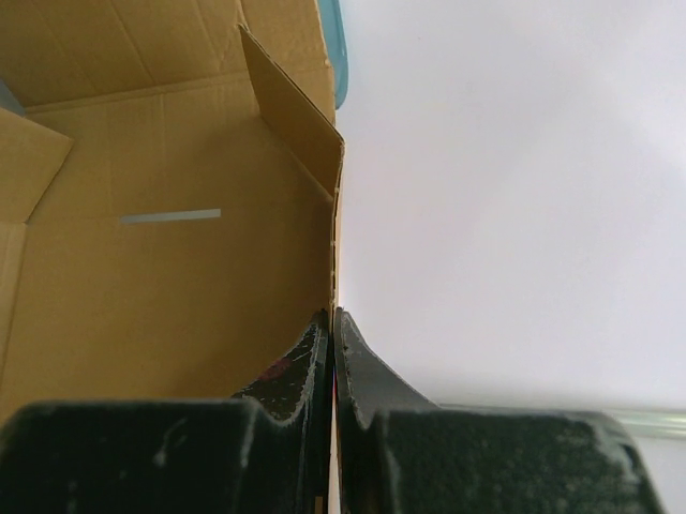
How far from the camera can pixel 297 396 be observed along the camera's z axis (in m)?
0.076

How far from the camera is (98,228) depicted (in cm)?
22.2

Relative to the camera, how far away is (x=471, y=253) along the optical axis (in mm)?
667

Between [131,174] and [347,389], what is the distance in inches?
7.56

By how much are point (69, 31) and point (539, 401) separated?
84.2cm

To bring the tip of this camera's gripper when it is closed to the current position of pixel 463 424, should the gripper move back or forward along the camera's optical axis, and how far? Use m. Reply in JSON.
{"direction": "back", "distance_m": 0.116}

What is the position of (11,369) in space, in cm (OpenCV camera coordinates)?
(-17.3, 5.7, 21.6)

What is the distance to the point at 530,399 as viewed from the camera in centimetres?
77.5

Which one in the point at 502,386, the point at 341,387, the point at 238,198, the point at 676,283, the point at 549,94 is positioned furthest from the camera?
the point at 502,386

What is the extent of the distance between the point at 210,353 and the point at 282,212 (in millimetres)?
75

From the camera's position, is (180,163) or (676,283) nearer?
(180,163)

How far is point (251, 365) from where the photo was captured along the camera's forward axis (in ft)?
0.628

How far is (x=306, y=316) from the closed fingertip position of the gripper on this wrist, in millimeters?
43

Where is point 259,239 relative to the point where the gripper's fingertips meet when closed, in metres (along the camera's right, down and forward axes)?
(-0.036, -0.030, 0.053)

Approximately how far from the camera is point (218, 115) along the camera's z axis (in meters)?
0.210

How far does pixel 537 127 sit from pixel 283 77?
0.498 m

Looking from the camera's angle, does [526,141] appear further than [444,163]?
No

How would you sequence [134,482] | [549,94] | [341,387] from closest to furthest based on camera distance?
[134,482]
[341,387]
[549,94]

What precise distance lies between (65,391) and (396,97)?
52.1 centimetres

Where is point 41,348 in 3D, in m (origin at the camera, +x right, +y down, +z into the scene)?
(-0.159, 0.046, 0.219)

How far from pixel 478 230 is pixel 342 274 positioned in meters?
0.241

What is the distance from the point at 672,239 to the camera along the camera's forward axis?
0.580m

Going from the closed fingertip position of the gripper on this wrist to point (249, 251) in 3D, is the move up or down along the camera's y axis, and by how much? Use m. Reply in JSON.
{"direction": "up", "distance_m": 0.025}

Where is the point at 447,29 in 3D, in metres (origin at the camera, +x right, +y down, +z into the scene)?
(0.133, -0.294, 0.530)

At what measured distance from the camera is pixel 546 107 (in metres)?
0.545

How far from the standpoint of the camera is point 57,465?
0.030 meters

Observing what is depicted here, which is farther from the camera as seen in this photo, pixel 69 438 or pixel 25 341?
pixel 25 341
